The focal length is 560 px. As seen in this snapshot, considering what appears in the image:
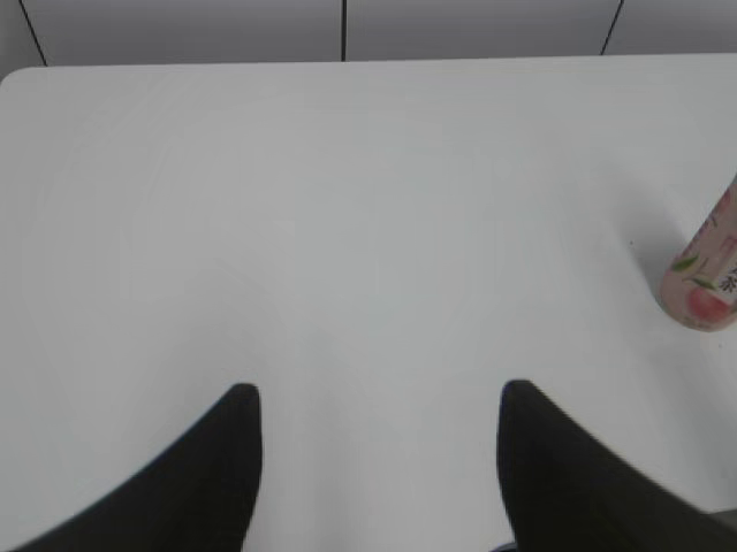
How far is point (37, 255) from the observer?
18.51 inches

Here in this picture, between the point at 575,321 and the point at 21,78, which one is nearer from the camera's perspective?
the point at 575,321

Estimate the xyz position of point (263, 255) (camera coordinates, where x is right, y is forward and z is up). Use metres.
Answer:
(-0.090, 0.483, 0.001)

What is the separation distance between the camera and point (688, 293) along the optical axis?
1.455 ft

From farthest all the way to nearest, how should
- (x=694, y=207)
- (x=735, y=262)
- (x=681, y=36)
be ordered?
1. (x=681, y=36)
2. (x=694, y=207)
3. (x=735, y=262)

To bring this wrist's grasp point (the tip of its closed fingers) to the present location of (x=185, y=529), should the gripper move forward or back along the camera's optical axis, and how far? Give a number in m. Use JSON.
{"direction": "back", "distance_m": 0.043}

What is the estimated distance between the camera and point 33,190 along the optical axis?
0.518 metres

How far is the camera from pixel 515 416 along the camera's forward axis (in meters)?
0.106

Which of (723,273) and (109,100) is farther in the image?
(109,100)

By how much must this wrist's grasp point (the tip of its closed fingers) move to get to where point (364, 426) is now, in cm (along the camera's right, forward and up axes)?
(-0.6, 26.9, -8.0)

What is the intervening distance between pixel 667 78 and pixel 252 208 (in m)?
0.535

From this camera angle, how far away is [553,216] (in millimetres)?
533

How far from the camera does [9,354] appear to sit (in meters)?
0.410

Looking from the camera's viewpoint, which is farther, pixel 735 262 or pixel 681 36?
pixel 681 36

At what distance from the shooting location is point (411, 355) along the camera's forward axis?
42.6 centimetres

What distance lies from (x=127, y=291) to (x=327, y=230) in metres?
0.172

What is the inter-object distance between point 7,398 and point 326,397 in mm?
216

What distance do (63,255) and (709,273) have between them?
50.7cm

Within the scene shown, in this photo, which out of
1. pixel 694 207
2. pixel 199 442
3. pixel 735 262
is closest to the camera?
pixel 199 442

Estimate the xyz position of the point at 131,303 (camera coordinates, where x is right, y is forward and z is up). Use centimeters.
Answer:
(-18.4, 44.4, -3.6)

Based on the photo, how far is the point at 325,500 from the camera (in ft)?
1.165

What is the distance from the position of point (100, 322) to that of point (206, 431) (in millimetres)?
379

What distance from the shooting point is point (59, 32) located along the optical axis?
699 mm

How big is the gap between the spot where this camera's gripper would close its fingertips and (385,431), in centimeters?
27.9

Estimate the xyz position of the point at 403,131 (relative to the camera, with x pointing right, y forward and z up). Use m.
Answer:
(0.038, 0.606, 0.134)

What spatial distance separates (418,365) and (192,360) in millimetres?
165

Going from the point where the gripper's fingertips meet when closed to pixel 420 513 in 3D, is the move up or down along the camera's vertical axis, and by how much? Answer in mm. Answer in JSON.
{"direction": "down", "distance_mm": 124}
